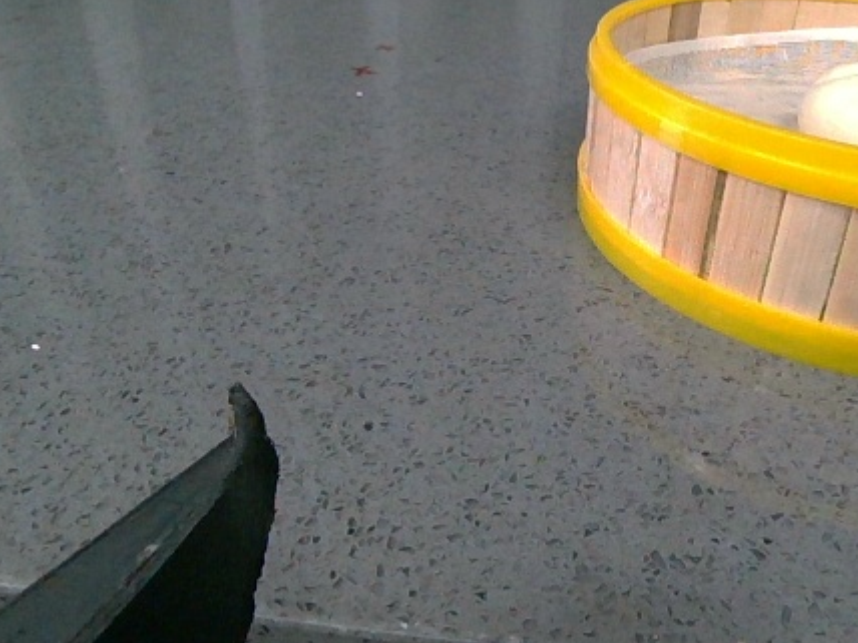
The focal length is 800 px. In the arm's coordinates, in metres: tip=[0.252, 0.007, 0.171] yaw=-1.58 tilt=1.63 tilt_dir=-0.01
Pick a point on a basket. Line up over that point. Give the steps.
Basket: pixel (852, 275)
Going straight down, the gripper lands: below the image
Error right in the image ≈ 0.080 m
Error up in the image ≈ 0.114 m
Image right, in the arm's axes = (cos(yaw), sin(yaw)) = (cos(-1.58), sin(-1.58)) = (-0.009, -1.000)
Image up, in the arm's axes = (-sin(yaw), cos(yaw)) = (1.000, -0.009)
Move = error right * image right + error up * image up = 0.080 * (-0.009, -1.000) + 0.114 * (1.000, -0.009) = (0.113, -0.081) m
Target = tip + move = (0.252, 0.007) + (0.113, -0.081) = (0.365, -0.074) m
Length of the move = sqrt(0.113^2 + (-0.081)^2) = 0.139 m
Lined up to begin with (within 0.02 m)? 0.139 >= 0.02, so no
